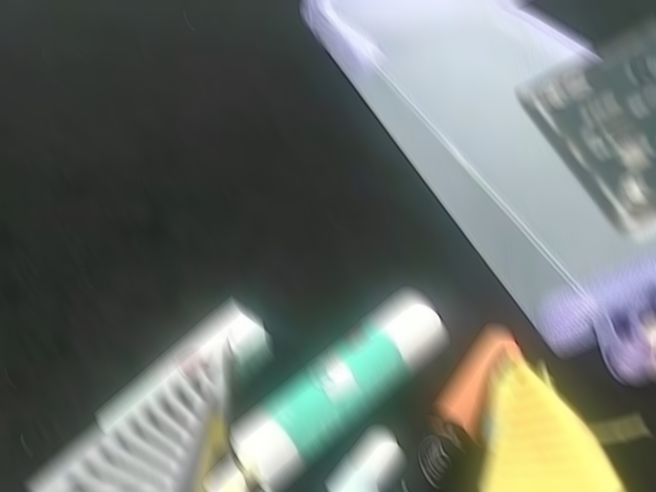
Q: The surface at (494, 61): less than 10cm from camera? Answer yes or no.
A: no
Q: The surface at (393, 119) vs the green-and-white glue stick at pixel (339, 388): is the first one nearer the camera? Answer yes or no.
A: no
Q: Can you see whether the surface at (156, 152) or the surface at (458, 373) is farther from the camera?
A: the surface at (156, 152)
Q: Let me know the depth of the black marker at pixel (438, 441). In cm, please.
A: 19.2cm
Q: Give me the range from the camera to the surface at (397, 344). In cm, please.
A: 20.7cm
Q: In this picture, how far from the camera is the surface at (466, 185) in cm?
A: 27.4cm
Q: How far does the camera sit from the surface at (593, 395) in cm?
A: 21.4cm
